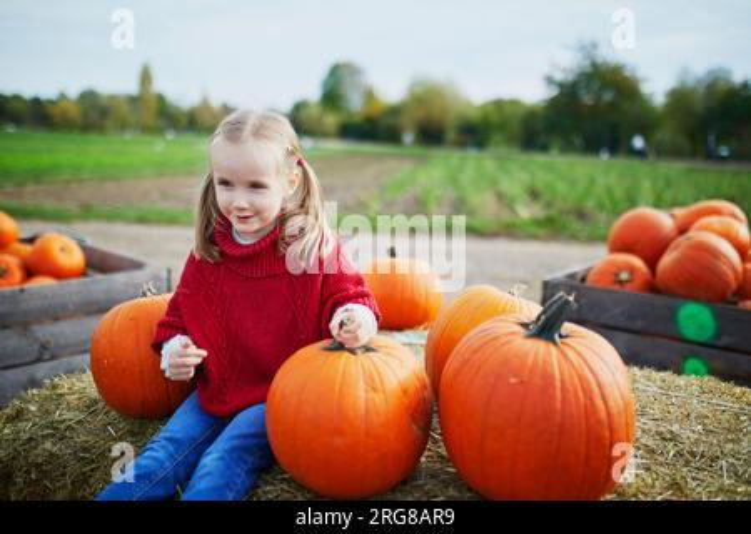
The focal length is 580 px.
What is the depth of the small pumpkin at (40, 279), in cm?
411.5
